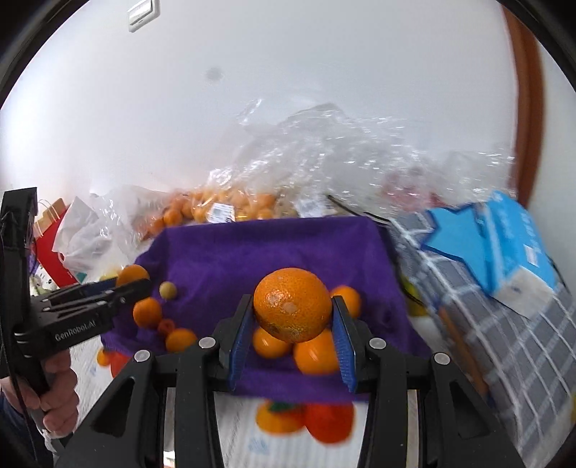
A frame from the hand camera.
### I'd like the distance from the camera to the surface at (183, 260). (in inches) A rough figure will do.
12 in.

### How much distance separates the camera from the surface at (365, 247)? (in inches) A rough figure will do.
10 in.

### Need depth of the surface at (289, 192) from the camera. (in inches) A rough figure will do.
14 in.

